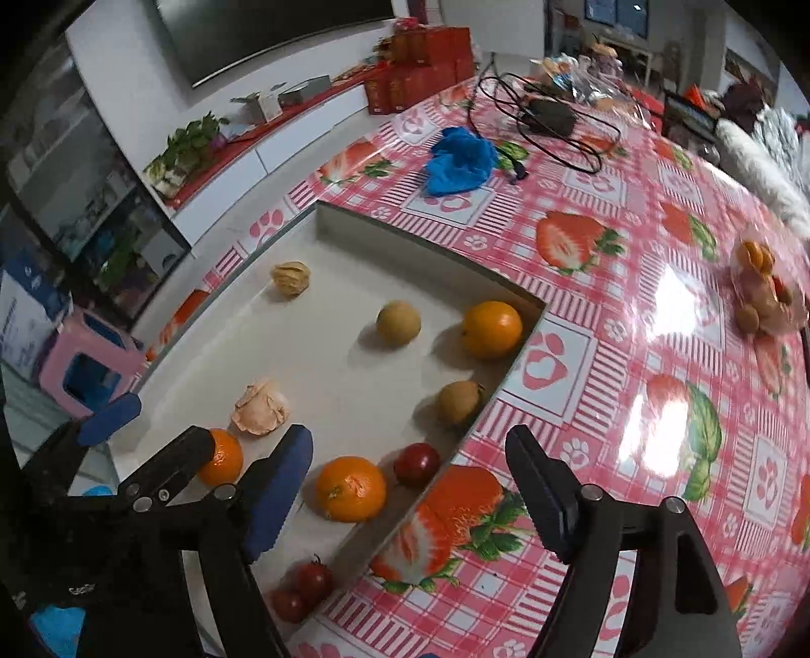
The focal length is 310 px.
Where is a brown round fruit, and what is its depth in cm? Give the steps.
Pixel: (398, 321)
Edge pixels: (383, 338), (413, 307)
Apparent size = sqrt((413 - 383)^2 + (338 - 307)^2) = 43 px
True size: about 2.6 cm
Distance = focal length * true size / apparent size = 310 * 2.6 / 43 = 18.7 cm
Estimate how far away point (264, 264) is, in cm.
23.2
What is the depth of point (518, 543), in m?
0.13
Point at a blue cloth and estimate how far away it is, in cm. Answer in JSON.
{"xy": [462, 163], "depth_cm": 28.3}
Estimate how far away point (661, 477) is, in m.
0.13
